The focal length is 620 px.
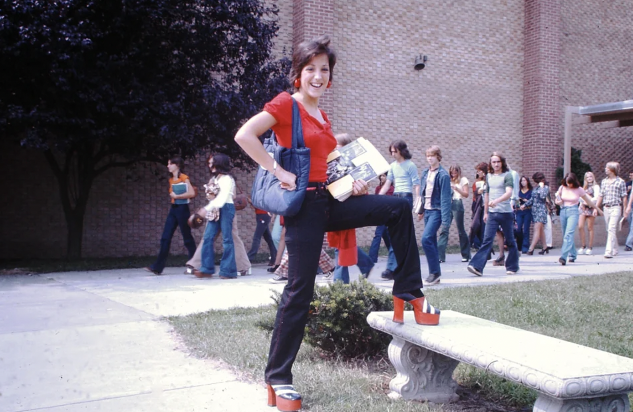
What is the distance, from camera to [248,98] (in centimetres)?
1205

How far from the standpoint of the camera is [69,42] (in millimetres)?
9820

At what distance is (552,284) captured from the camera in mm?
8578

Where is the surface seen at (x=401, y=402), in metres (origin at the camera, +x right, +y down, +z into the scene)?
(0.50, 1.15, 3.61)

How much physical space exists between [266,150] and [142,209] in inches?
452

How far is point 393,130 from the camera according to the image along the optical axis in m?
17.5

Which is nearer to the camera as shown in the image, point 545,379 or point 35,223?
point 545,379

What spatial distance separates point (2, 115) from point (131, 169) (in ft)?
12.8

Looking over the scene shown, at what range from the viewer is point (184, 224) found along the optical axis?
1009 cm

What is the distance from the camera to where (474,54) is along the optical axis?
18.9 metres

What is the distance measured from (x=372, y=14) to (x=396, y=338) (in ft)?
48.4

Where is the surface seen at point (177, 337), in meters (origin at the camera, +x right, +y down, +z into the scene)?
(-1.21, 1.14, 5.36)

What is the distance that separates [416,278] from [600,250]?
14.6 metres

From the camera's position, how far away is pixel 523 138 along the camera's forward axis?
19688mm

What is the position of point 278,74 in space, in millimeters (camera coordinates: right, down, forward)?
(-798, -2747, 12969)

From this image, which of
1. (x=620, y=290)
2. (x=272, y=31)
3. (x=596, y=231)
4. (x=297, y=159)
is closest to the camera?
(x=297, y=159)

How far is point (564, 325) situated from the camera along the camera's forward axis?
18.5 ft

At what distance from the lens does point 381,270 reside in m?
10.7

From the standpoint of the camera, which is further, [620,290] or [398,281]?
[620,290]

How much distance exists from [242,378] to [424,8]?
15855 millimetres

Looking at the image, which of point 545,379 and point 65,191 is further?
point 65,191

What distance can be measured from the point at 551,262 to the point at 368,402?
10.0 meters

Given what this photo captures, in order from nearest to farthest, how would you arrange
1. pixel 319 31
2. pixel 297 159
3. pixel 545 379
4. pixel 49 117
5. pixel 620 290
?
pixel 545 379
pixel 297 159
pixel 620 290
pixel 49 117
pixel 319 31
